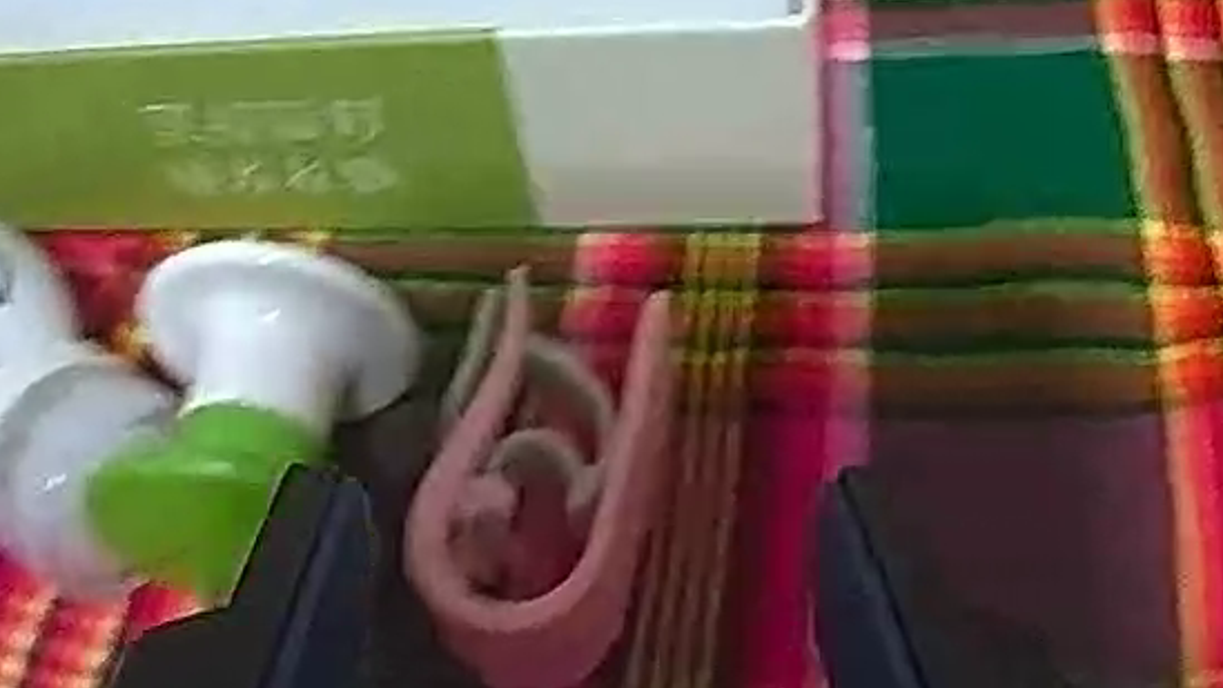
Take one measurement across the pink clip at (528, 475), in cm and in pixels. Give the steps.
Real size ~ 2.4 cm
Endpoints: (437, 449), (655, 513)
Apparent size = sqrt((655 - 437)**2 + (513 - 449)**2) = 227 px
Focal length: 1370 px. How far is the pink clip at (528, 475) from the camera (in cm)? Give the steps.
Depth = focal length * real size / apparent size = 1370 * 2.4 / 227 = 14.5 cm
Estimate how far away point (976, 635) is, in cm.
8.8
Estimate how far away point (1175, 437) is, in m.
0.15
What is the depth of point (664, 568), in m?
0.15
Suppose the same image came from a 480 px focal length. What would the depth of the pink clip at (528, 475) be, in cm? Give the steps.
Depth = focal length * real size / apparent size = 480 * 2.4 / 227 = 5.1 cm
